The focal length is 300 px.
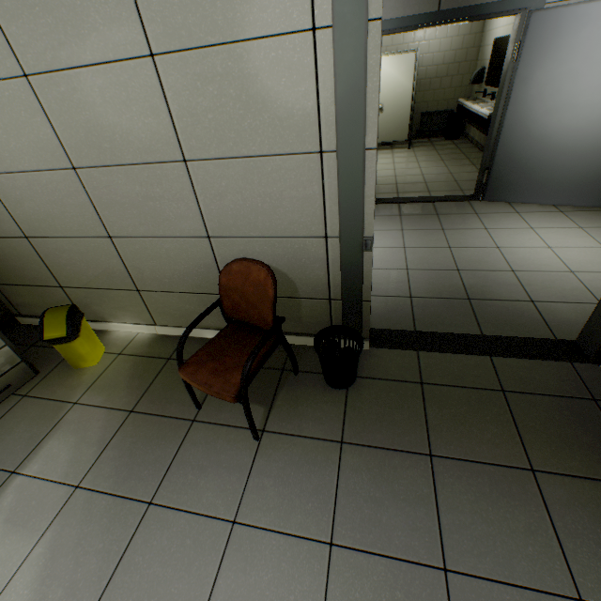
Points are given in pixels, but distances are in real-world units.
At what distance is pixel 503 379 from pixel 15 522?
3.05 m

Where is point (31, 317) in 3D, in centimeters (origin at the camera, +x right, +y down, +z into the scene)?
(-278, 18, 310)

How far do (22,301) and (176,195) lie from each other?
92.6 inches

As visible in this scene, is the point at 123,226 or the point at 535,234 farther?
the point at 535,234

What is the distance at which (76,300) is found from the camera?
9.21ft

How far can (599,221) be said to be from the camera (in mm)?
3619

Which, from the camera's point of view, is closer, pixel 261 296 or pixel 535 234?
pixel 261 296

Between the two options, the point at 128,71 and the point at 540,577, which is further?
the point at 128,71

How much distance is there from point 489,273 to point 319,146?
2357 mm

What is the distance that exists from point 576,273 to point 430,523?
9.13 ft

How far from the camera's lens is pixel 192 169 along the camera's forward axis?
1802mm

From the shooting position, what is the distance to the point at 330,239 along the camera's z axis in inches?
74.6

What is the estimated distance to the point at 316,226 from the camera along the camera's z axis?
186 cm

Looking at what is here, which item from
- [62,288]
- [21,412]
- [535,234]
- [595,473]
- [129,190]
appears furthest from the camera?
[535,234]

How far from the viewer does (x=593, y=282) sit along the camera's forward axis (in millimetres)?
2738

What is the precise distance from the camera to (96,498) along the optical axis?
5.61 ft

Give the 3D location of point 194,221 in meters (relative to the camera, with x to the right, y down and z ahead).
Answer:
(-0.71, -0.53, 2.02)

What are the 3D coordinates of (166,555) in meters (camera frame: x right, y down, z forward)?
(-0.65, 1.24, 1.46)

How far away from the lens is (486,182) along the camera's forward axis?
4293 mm

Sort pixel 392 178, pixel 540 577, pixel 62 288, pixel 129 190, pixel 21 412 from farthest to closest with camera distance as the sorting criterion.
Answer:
1. pixel 392 178
2. pixel 62 288
3. pixel 21 412
4. pixel 129 190
5. pixel 540 577

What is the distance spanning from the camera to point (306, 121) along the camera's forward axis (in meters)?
1.52

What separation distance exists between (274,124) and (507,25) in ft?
23.2

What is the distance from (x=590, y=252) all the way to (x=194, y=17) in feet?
13.1
